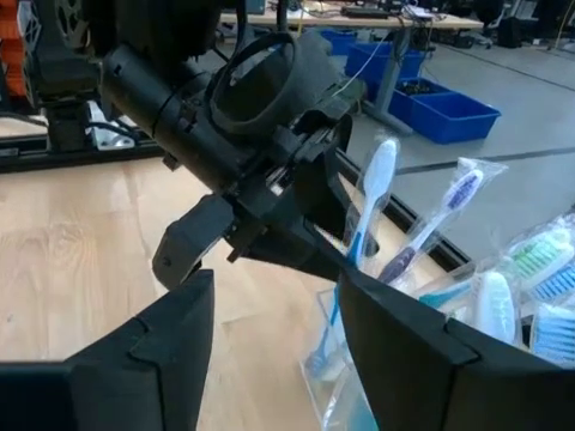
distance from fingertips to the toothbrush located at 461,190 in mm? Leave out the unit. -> 171
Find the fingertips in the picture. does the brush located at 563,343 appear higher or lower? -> lower
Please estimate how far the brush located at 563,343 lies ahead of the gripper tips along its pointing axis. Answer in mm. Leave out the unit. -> 15
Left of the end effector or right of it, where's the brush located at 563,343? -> right
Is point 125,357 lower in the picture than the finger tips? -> yes
